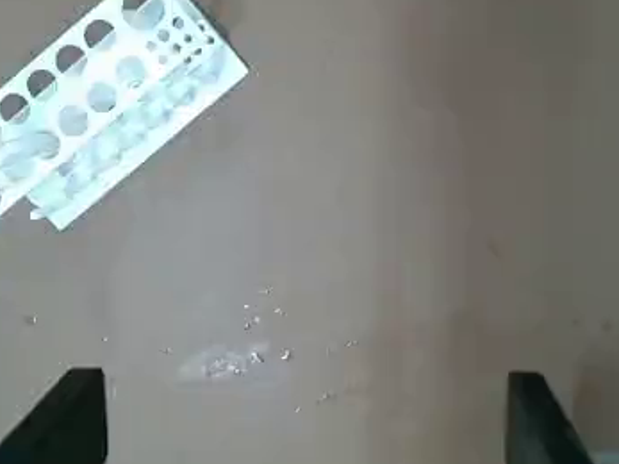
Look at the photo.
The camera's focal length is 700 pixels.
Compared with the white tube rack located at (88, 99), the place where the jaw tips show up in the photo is lower.
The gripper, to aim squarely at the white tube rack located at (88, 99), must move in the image up.
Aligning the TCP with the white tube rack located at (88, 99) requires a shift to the left.
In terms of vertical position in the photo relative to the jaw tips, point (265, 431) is further down.
